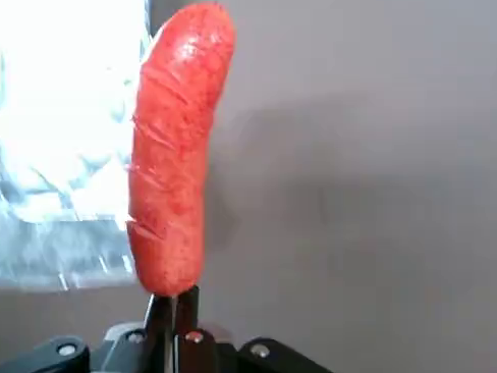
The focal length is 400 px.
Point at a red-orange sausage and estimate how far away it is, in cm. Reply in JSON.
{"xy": [186, 65], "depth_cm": 11.5}
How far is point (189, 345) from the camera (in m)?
0.105
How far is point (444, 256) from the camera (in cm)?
27.6
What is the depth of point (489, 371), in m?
0.290
